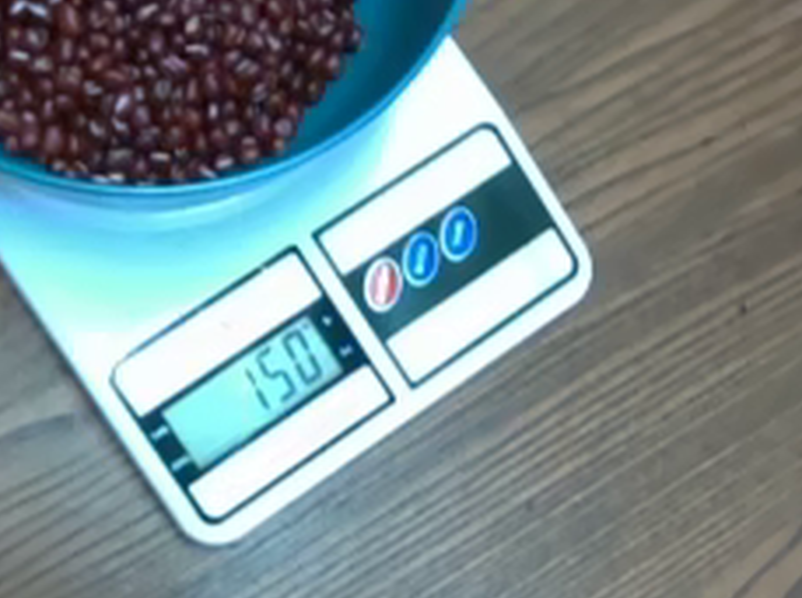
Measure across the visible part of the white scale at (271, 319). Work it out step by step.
Real size ≈ 15.1 cm
Opposite edges: (65, 353), (479, 77)
Size in pixels = √((479 - 65)² + (353 - 77)²) = 498 px
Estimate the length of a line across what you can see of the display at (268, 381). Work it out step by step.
Real size ≈ 5.3 cm
Opposite edges: (180, 443), (327, 341)
Size in pixels = √((327 - 180)² + (443 - 341)²) = 179 px
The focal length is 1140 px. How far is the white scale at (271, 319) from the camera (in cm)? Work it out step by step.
Distance from the camera = focal length × real size / size in pixels = 1140 × 15.1 / 498 = 34.6 cm
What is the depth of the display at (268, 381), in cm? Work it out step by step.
Distance from the camera = focal length × real size / size in pixels = 1140 × 5.3 / 179 = 33.8 cm
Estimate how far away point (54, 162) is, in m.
0.301
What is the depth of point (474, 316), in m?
0.347
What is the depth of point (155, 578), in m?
0.341
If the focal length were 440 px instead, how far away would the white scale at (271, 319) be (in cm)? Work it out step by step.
Distance from the camera = focal length × real size / size in pixels = 440 × 15.1 / 498 = 13.3 cm
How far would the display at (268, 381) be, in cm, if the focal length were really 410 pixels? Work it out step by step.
Distance from the camera = focal length × real size / size in pixels = 410 × 5.3 / 179 = 12.1 cm
